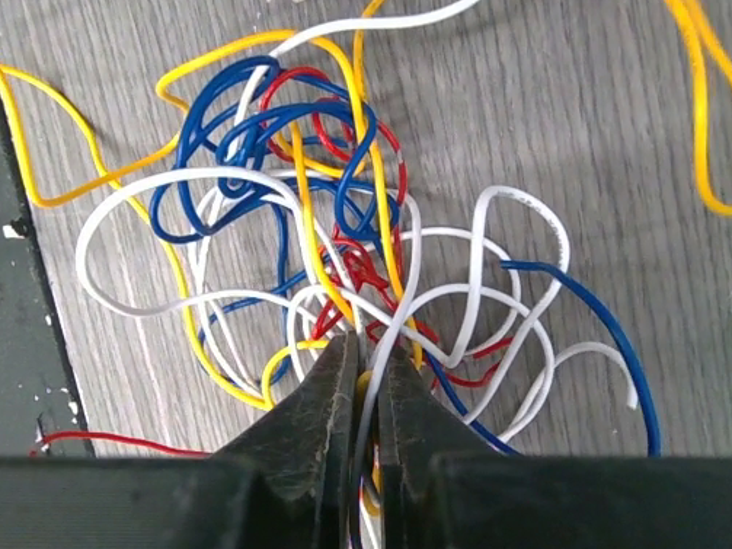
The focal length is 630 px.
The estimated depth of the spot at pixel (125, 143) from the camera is 7.0 inches.
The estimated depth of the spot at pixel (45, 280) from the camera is 7.7 inches.
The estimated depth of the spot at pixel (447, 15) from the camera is 5.4 inches.
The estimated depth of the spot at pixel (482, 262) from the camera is 5.9 inches.
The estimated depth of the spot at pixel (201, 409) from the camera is 7.3 inches.
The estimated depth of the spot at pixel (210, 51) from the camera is 6.4 inches.
